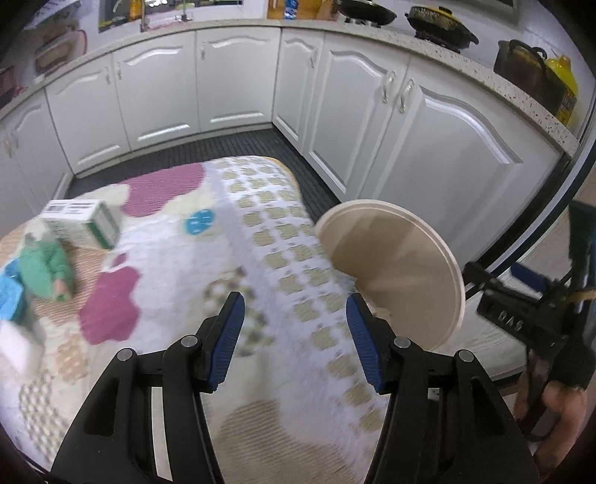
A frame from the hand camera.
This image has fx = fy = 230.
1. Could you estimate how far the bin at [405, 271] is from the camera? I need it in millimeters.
428 millimeters.
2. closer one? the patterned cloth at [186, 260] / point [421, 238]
The patterned cloth at [186, 260].
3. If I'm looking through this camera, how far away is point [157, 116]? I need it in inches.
38.8 inches.
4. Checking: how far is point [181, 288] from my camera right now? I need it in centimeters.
17.5 centimeters.
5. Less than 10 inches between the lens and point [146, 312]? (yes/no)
Yes.
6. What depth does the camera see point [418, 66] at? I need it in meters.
0.396 meters.
